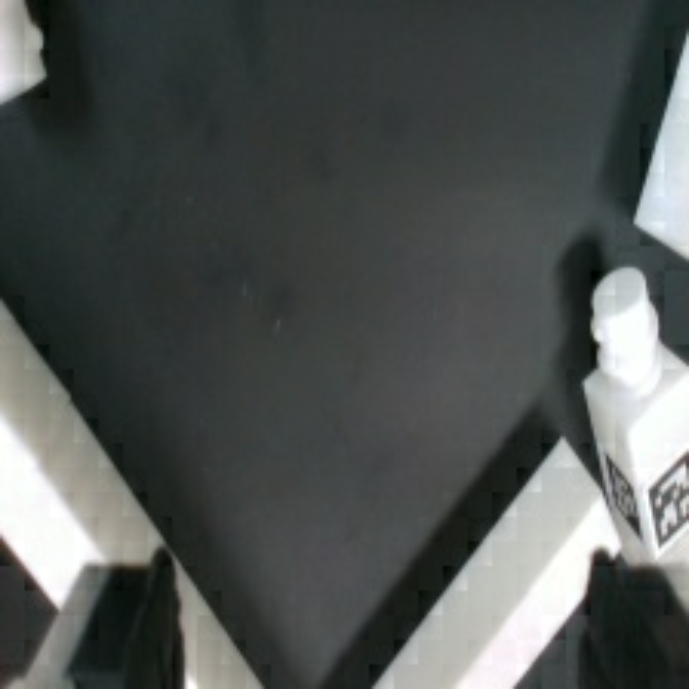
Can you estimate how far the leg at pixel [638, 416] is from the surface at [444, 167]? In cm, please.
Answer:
Approximately 9.9 cm.
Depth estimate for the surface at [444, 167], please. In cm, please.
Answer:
Approximately 19.7 cm.
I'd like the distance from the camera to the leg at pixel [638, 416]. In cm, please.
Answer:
Approximately 20.1 cm.
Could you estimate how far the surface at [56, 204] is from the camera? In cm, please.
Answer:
Approximately 17.6 cm.
